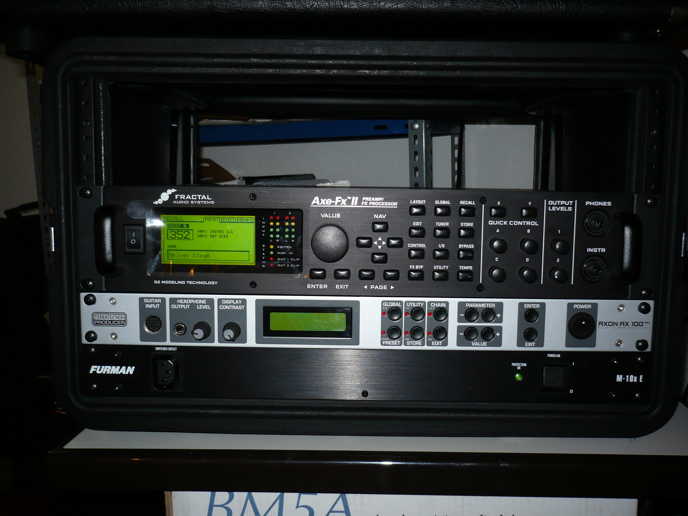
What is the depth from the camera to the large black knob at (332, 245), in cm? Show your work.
Edge pixels: (329, 224), (329, 262)
True size across the line of sight ≈ 3.1 cm
Size in the image = 262 − 224 = 38 px
Focal length ≈ 700 px
Distance = focal length × true size ÷ size in the image = 700 × 3.1 ÷ 38 = 57.1 cm
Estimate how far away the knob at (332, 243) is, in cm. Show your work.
Edge pixels: (329, 223), (329, 262)
True size across the line of sight ≈ 3.2 cm
Size in the image = 262 − 223 = 39 px
Distance = focal length × true size ÷ size in the image = 700 × 3.2 ÷ 39 = 57.4 cm
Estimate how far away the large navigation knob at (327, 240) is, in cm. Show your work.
Edge pixels: (329, 223), (329, 262)
True size across the line of sight ≈ 3.2 cm
Size in the image = 262 − 223 = 39 px
Distance = focal length × true size ÷ size in the image = 700 × 3.2 ÷ 39 = 57.4 cm
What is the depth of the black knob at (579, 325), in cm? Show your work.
Edge pixels: (567, 325), (595, 325)
True size across the line of sight ≈ 2.3 cm
Size in the image = 595 − 567 = 28 px
Distance = focal length × true size ÷ size in the image = 700 × 2.3 ÷ 28 = 57.5 cm
